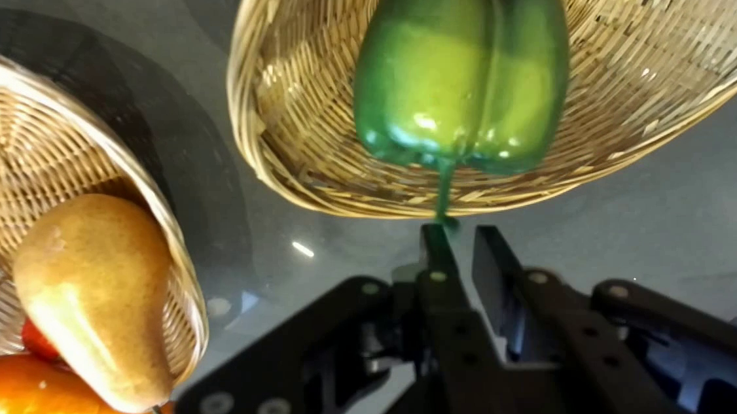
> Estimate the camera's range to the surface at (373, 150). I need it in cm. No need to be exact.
The surface at (373, 150) is at a depth of 17 cm.
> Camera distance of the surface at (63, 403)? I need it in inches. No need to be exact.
The z-distance from the camera to the surface at (63, 403) is 10 in.
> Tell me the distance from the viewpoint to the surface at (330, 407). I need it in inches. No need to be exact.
The depth of the surface at (330, 407) is 4 in.
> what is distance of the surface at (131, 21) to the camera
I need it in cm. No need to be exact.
Along the camera's viewing axis, the surface at (131, 21) is 21 cm out.
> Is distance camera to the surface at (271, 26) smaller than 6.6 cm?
No.
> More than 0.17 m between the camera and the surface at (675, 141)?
Yes.
